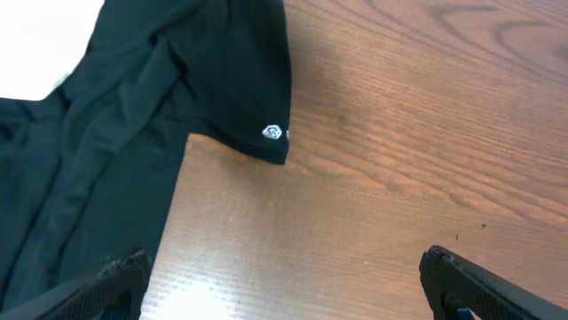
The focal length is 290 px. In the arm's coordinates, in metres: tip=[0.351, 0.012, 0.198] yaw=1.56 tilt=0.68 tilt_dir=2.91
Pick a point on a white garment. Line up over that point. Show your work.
White garment: at (46, 26)
Going straight down, the gripper lands at: (248, 233)
Gap right in the picture ≈ -0.203 m
Gap up in the picture ≈ 0.195 m
Picture right, in the arm's axes = (cos(yaw), sin(yaw)) = (cos(1.56), sin(1.56)) = (0.011, 1.000)
Picture up, in the arm's axes = (-sin(yaw), cos(yaw)) = (-1.000, 0.011)
Move = gap right · picture right + gap up · picture up = -0.203 · (0.011, 1.000) + 0.195 · (-1.000, 0.011) = (-0.197, -0.201) m
Target = tip + move = (0.351, 0.012) + (-0.197, -0.201) = (0.154, -0.189) m
Length of the move = √((-0.197)² + (-0.201)²) = 0.281 m
Lined up before the move (within 0.02 m)? 0.281 ≥ 0.02, so no
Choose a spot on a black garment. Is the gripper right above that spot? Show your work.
Black garment: at (180, 75)
Going straight down, the gripper lands at: (248, 233)
Gap right in the picture ≈ -0.076 m
Gap up in the picture ≈ 0.157 m
Picture right, in the arm's axes = (cos(yaw), sin(yaw)) = (cos(1.56), sin(1.56)) = (0.011, 1.000)
Picture up, in the arm's axes = (-sin(yaw), cos(yaw)) = (-1.000, 0.011)
Move = gap right · picture right + gap up · picture up = -0.076 · (0.011, 1.000) + 0.157 · (-1.000, 0.011) = (-0.158, -0.074) m
Target = tip + move = (0.351, 0.012) + (-0.158, -0.074) = (0.193, -0.062) m
Length of the move = √((-0.158)² + (-0.074)²) = 0.174 m
Lined up (within 0.02 m)? 0.174 ≥ 0.02, so no
